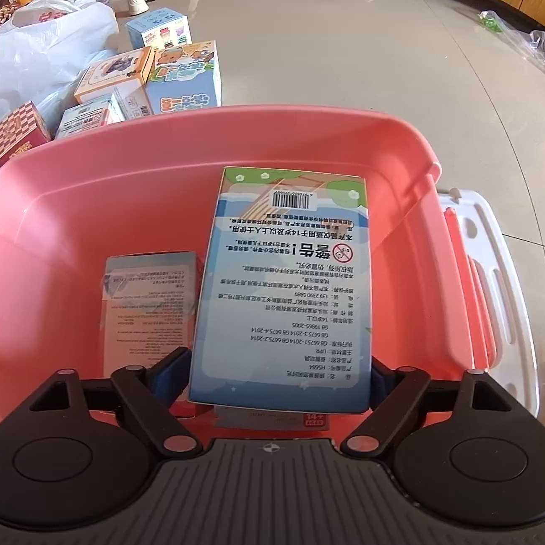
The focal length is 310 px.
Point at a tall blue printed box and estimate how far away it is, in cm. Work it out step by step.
Location: (284, 285)
Opposite edges: (202, 284), (370, 297)
Size in pixels = √((370 - 202)² + (297 - 284)²) = 169 px
Physical size ≈ 6.7 cm
Depth = focal length × physical size / size in pixels = 310 × 6.7 / 169 = 12.3 cm
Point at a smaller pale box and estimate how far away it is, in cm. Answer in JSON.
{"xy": [149, 306], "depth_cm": 19.4}
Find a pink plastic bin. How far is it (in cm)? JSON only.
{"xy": [58, 234], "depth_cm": 20.3}
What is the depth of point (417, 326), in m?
0.14
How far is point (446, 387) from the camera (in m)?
0.08
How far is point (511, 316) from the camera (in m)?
0.25
